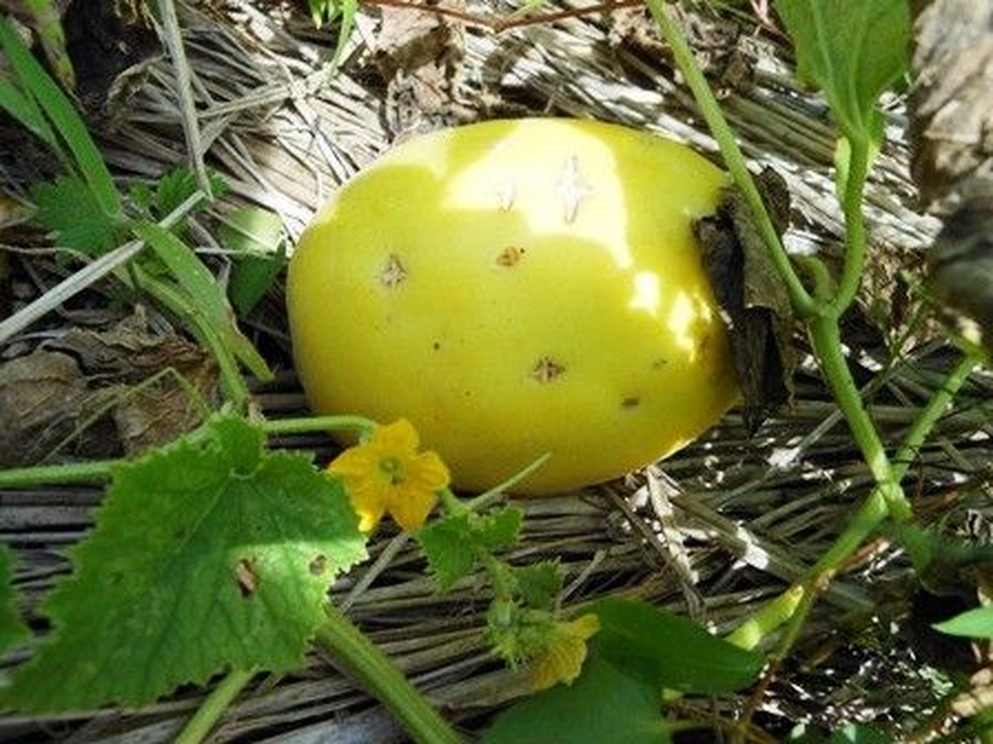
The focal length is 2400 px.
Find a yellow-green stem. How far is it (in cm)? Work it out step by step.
Pixel: (856, 412)
Edges: (816, 317), (903, 519)
Size in pixels = √((903 - 816)² + (519 - 317)²) = 220 px
True size ≈ 7.3 cm
Depth = focal length · true size / size in pixels = 2400 · 7.3 / 220 = 79.6 cm
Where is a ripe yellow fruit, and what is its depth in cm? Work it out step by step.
Pixel: (519, 302)
Edges: (289, 284), (719, 319)
Size in pixels = √((719 - 289)² + (319 - 284)²) = 431 px
True size ≈ 14.0 cm
Depth = focal length · true size / size in pixels = 2400 · 14.0 / 431 = 78.0 cm
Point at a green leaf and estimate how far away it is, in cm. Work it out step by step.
Pixel: (670, 649)
Edges: (592, 610), (754, 678)
Size in pixels = √((754 - 592)² + (678 - 610)²) = 176 px
True size ≈ 5.3 cm
Depth = focal length · true size / size in pixels = 2400 · 5.3 / 176 = 72.3 cm
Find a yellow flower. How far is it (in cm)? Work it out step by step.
Pixel: (391, 477)
Edges: (340, 455), (435, 497)
Size in pixels = √((435 - 340)² + (497 - 455)²) = 104 px
True size ≈ 3.1 cm
Depth = focal length · true size / size in pixels = 2400 · 3.1 / 104 = 71.5 cm
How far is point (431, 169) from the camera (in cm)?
79.1
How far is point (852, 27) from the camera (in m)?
0.782
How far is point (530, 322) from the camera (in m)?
0.763
